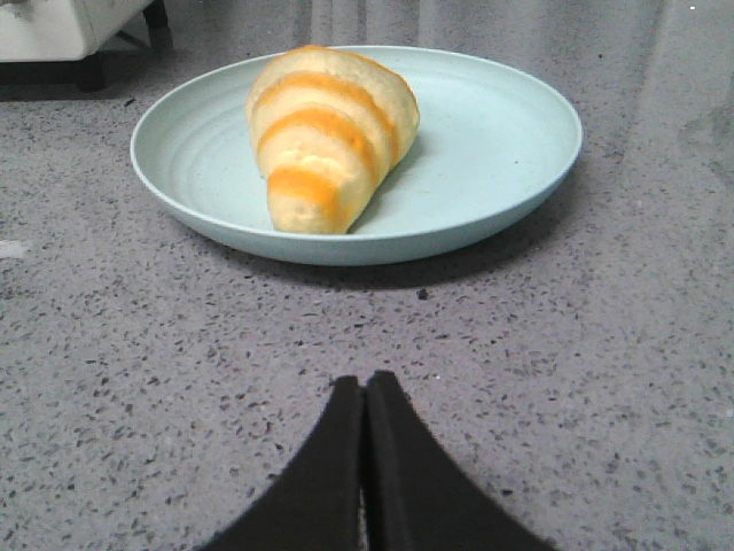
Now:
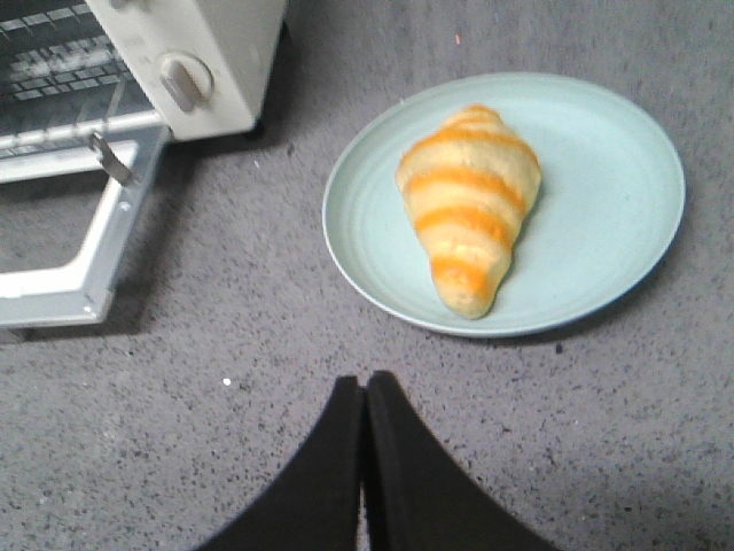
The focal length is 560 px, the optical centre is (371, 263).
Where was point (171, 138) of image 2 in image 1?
out of view
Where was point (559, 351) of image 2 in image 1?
[422, 297]
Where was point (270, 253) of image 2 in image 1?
[59, 184]
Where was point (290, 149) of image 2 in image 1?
[130, 102]
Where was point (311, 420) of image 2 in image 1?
[29, 366]
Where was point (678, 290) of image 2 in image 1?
[574, 245]
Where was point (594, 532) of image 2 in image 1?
hidden
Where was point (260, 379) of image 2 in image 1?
out of view
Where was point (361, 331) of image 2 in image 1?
[154, 266]
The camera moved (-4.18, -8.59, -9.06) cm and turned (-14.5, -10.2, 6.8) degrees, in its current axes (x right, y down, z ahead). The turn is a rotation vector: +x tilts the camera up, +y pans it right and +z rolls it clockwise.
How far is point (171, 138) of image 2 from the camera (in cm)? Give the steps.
In image 1: out of view, so can't triangulate
Estimated depth ~ 41.7 cm
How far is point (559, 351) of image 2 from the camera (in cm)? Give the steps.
In image 1: (422, 297)
Lens distortion: small
Without the rotation = (422, 297) rotated by (14.5, 10.2, -6.8) degrees = (523, 140)
Disparity in y = 140 - 351 = -211 px
Pixels from centre = 140 - 263 = -123 px
Depth = (focal length * move down - pixels from centre * move ahead) / disparity = (560 * (-8.59) - (-123) * (-9.06)) / (-211) = (-4810.4 - 1114.38) / (-211) = -5924.78 / (-211) = 28.1 cm
